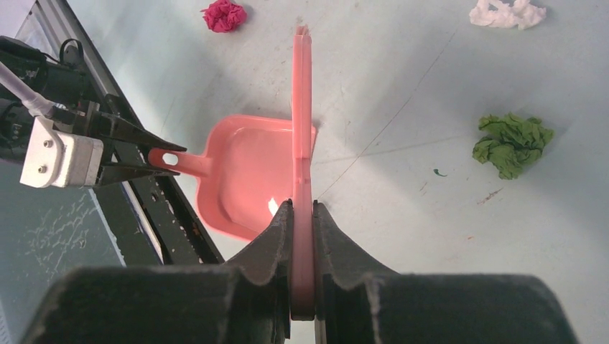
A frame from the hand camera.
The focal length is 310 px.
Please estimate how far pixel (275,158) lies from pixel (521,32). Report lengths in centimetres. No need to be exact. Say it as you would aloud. twenty-seven centimetres
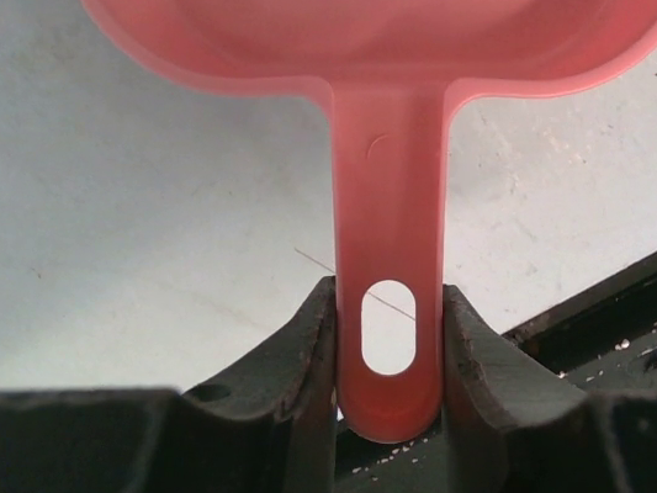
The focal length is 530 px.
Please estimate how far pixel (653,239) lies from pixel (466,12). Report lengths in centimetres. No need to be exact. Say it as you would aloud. ten centimetres
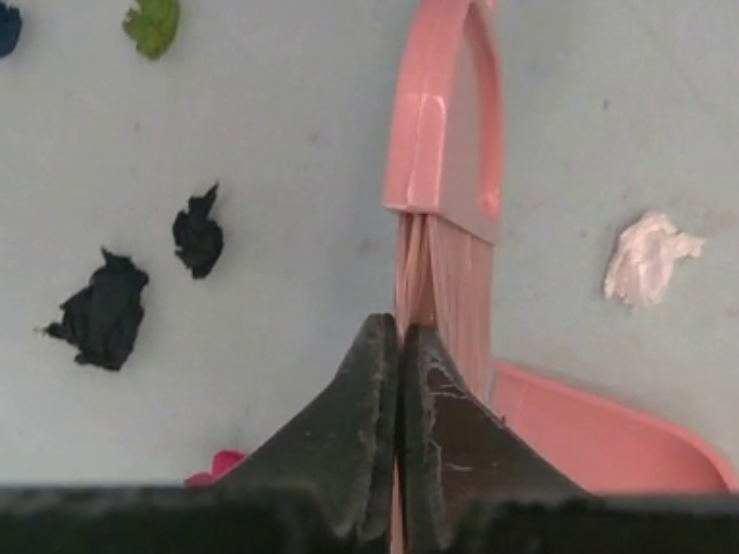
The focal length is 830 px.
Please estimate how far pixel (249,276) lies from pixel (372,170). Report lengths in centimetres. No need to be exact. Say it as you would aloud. ten centimetres
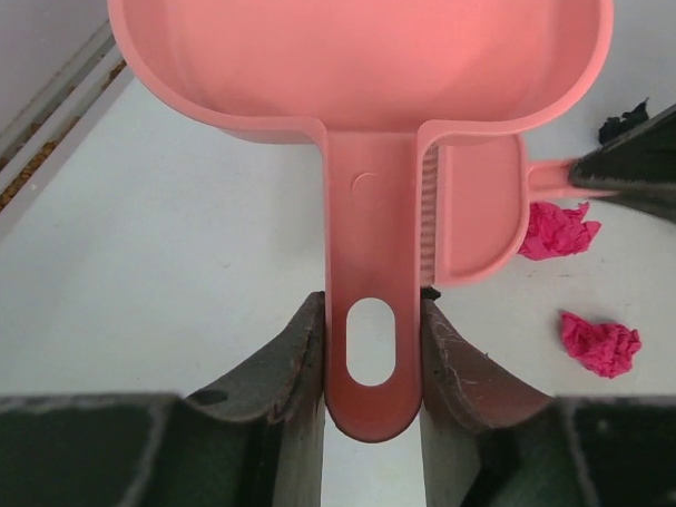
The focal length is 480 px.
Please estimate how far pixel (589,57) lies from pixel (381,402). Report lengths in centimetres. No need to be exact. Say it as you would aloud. eleven centimetres
